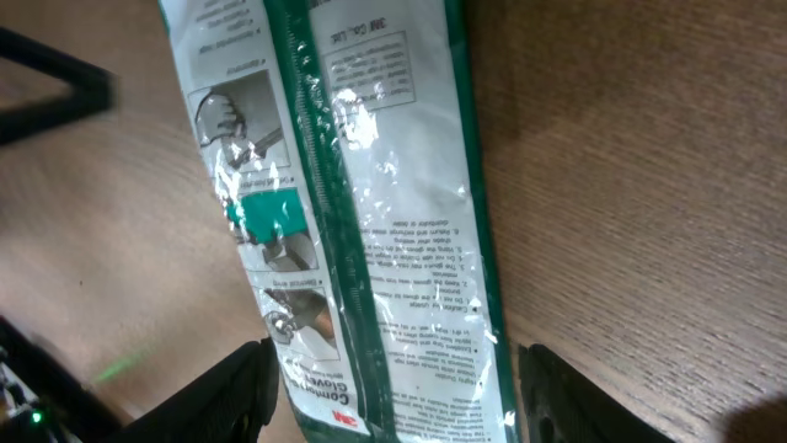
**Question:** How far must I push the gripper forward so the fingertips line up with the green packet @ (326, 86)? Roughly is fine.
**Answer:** approximately 3 in

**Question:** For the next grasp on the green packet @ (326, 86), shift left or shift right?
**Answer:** left

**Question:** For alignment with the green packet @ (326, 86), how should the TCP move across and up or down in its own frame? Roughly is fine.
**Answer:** left by 1 in, up by 2 in

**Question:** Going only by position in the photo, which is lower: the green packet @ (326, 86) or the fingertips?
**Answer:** the fingertips

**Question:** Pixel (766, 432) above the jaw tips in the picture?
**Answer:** no

